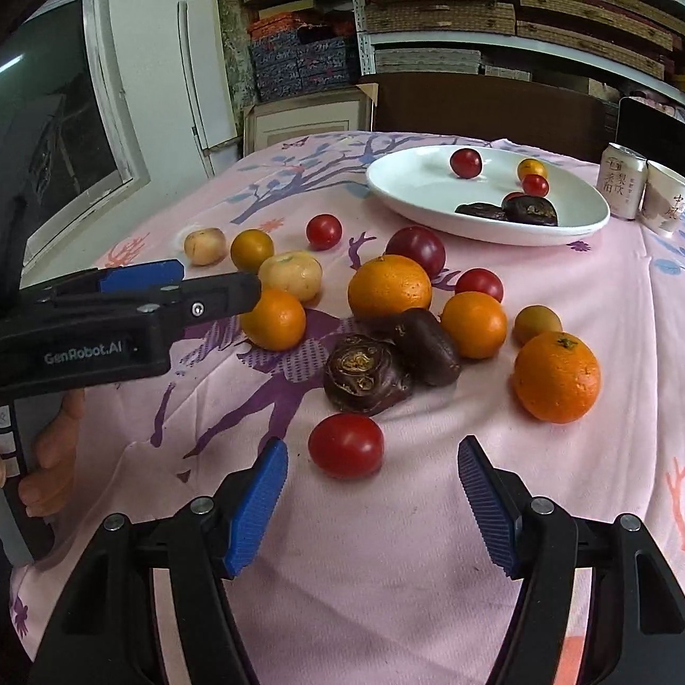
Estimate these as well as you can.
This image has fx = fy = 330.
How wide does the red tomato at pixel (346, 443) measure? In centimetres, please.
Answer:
3.1
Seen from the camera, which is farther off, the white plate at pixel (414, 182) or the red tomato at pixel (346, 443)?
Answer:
white plate
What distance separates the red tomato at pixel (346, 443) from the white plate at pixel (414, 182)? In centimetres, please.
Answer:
32.1
